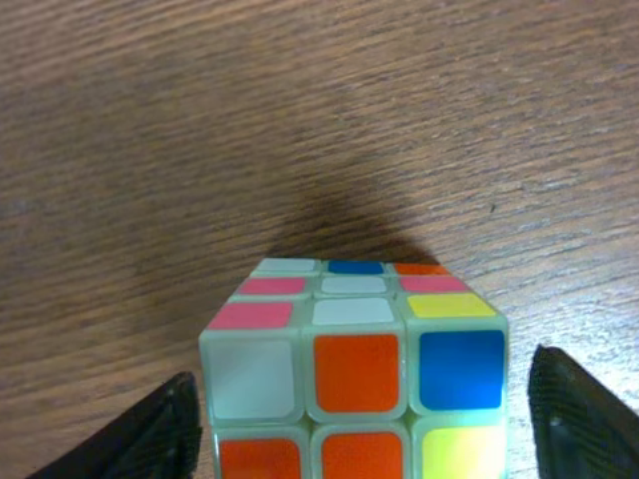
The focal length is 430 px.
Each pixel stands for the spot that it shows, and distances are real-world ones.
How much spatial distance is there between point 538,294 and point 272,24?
11.4cm

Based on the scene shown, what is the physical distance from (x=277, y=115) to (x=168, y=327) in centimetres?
7.4

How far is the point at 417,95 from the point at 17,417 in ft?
0.534

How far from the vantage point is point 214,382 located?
7.9 cm

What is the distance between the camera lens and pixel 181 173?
0.424 ft

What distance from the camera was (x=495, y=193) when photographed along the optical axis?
128mm

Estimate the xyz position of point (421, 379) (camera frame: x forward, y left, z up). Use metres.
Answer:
(0.078, -0.019, -0.026)

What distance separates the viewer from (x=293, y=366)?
78mm

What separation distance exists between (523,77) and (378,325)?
9.1 cm

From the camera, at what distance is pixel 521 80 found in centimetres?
12.3

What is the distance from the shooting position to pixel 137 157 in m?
0.129

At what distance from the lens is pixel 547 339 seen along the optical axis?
0.442 feet

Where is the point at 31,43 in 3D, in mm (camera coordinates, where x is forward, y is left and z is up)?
(124, 82, 56)

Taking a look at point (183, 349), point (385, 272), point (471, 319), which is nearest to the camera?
point (471, 319)

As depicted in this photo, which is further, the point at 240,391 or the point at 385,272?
the point at 385,272

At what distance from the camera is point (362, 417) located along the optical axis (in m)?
0.079

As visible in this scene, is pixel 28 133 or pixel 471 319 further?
pixel 28 133

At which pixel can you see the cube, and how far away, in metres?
(358, 379), 0.078 metres
